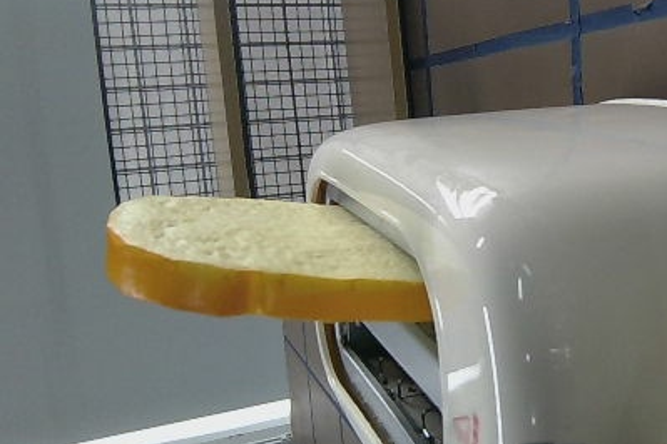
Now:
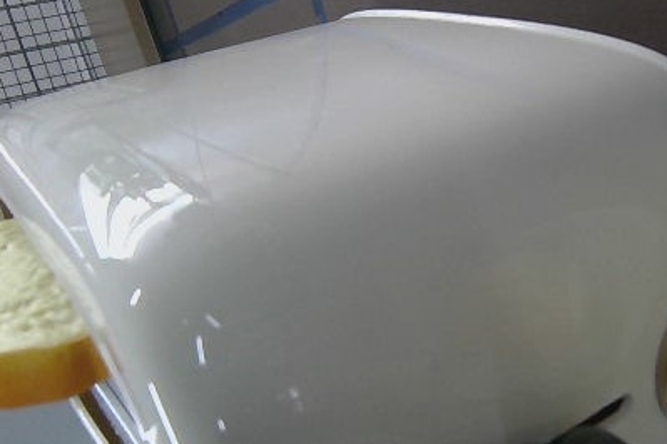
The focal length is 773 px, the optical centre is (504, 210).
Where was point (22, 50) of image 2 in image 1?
[286, 43]
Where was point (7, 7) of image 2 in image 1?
[284, 4]
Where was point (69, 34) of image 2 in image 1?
[327, 36]
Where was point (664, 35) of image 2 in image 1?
out of view
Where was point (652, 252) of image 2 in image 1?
out of view
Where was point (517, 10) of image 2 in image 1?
out of view
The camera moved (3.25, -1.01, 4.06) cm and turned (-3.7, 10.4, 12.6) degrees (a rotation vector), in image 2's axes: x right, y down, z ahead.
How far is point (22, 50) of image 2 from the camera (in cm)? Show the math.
In image 1: (286, 43)
Lens distortion: small
Corrected for the turn = (286, 43) rotated by (3.7, -10.4, -12.6) degrees = (80, 48)
Shift in x = 80 - 22 = 58 px
Pixels from centre = 80 - 504 = -424 px
Depth = (focal length * move right - pixels from centre * move ahead) / shift = (773 * 3.25 - (-424) * 4.06) / 58 = (2512.25 - (-1721.44)) / 58 = 4233.69 / 58 = 73.0 cm
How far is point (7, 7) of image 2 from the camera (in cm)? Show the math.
In image 1: (284, 4)
Lens distortion: small
Corrected for the turn = (284, 4) rotated by (3.7, -10.4, -12.6) degrees = (66, 6)
Shift in x = 66 - 7 = 59 px
Pixels from centre = 66 - 504 = -438 px
Depth = (focal length * move right - pixels from centre * move ahead) / shift = (773 * 3.25 - (-438) * 4.06) / 59 = (2512.25 - (-1778.28)) / 59 = 4290.53 / 59 = 72.7 cm
